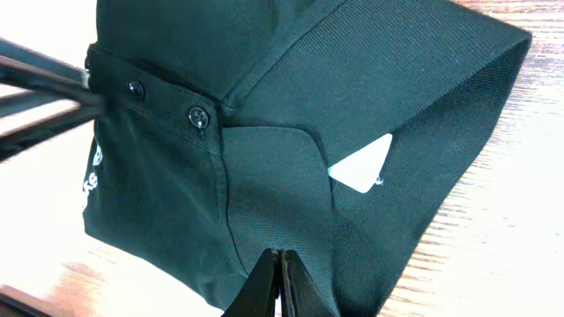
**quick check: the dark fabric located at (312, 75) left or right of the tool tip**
Right.

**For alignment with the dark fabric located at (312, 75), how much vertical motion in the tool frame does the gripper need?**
47 millimetres up.

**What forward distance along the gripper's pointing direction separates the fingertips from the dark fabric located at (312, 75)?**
92 millimetres.

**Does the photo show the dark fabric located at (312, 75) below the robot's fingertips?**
No.

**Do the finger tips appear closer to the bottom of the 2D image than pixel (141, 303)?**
No.

